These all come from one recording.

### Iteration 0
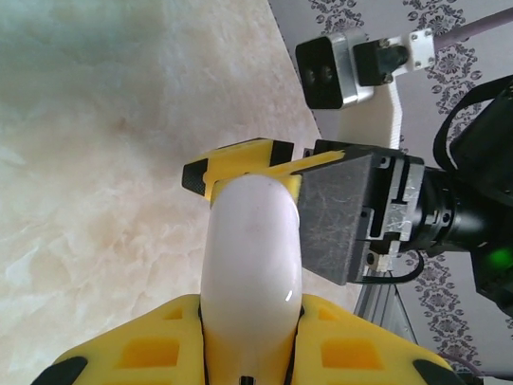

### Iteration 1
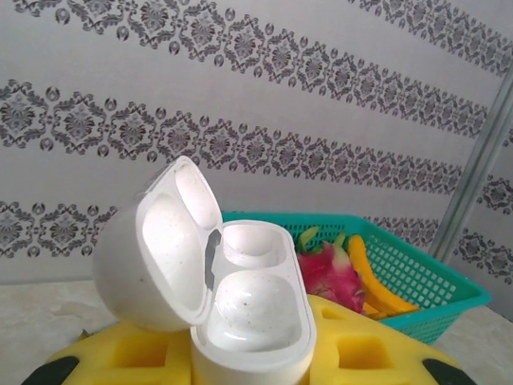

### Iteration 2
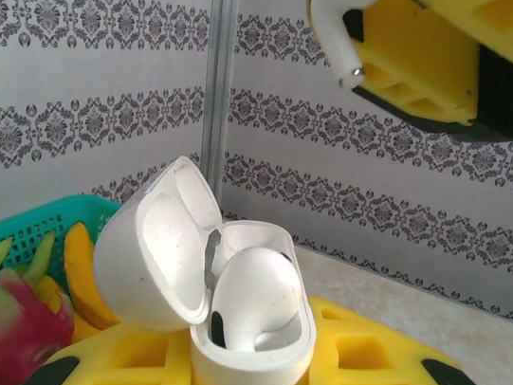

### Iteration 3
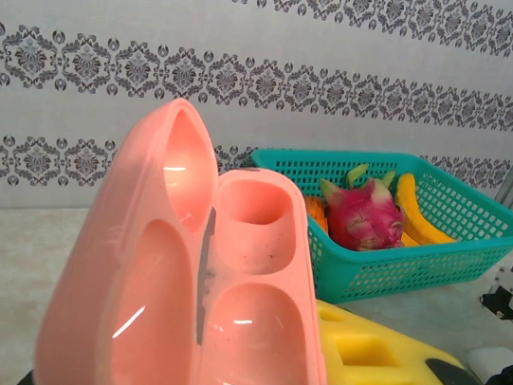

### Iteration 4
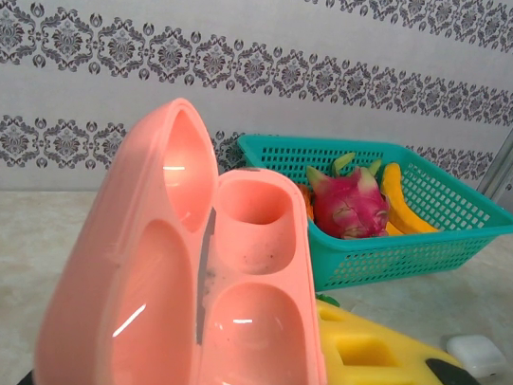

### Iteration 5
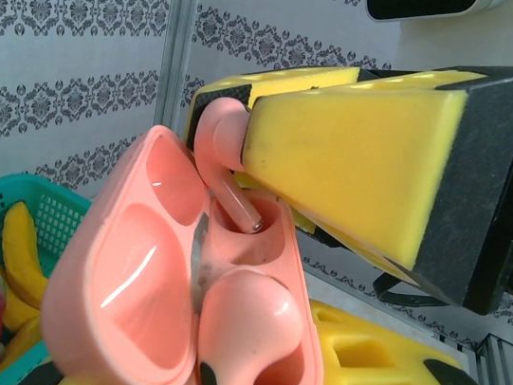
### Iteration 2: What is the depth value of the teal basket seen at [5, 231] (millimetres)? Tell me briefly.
423 millimeters.

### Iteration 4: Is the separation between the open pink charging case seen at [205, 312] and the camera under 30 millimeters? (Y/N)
N

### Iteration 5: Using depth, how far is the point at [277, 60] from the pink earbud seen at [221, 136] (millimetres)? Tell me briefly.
They're about 619 millimeters apart.

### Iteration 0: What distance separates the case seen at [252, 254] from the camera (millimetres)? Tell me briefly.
About 72 millimeters.

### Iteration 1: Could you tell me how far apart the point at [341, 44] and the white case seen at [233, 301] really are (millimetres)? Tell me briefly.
I'd say 550 millimeters.

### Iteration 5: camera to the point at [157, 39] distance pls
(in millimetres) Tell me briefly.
I'd say 680 millimeters.

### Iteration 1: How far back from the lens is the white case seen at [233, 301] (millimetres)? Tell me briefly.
It's 71 millimeters away.

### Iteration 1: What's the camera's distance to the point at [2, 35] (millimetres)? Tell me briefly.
It's 342 millimeters away.

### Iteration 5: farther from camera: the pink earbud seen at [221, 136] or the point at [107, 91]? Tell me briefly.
The point at [107, 91] is the farther one.

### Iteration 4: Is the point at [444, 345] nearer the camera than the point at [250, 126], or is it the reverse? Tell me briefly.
The point at [444, 345] is nearer the lens.

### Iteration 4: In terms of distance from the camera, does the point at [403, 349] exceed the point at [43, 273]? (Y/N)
N

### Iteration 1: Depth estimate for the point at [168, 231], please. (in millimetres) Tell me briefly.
66 millimeters, roughly.

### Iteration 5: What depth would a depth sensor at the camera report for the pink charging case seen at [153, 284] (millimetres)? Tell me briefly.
That's 58 millimeters.

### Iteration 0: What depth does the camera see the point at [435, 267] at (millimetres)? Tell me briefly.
Around 699 millimeters.

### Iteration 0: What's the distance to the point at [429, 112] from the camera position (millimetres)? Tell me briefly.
Approximately 607 millimeters.

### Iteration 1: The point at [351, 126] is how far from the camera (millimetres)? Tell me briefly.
Roughly 624 millimeters from the viewpoint.

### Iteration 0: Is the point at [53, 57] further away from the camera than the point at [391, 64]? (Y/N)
Y

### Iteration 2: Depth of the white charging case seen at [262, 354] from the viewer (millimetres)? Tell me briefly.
Roughly 57 millimeters.

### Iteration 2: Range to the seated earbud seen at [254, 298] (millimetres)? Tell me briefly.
60 millimeters from the camera.

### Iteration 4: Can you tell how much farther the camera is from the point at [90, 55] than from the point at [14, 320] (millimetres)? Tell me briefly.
The point at [90, 55] is 107 millimeters farther back.

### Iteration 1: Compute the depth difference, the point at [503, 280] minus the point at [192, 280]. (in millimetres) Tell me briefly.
The point at [503, 280] is 737 millimeters farther back.

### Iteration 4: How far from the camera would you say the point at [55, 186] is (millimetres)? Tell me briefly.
505 millimeters or so.

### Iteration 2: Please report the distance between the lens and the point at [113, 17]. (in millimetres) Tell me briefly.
About 487 millimeters.

